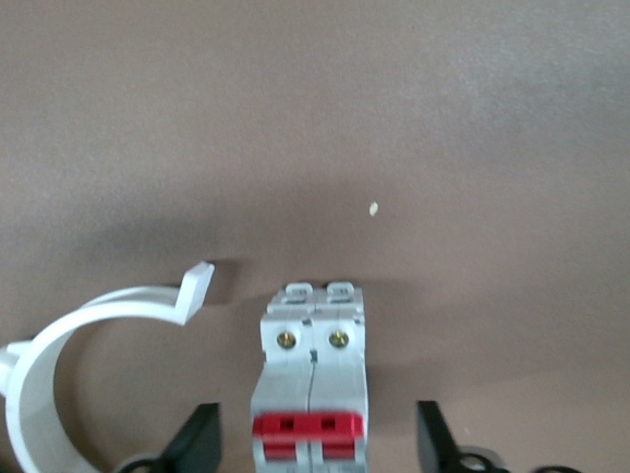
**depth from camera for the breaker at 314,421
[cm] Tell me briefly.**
12.4 cm or so.

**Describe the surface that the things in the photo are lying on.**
They are on a plain, brownish surface.

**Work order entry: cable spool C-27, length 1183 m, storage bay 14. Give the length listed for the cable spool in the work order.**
The listed length of the cable spool is 1183 m.

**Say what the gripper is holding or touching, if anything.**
Nothing

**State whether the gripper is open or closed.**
The gripper is open.

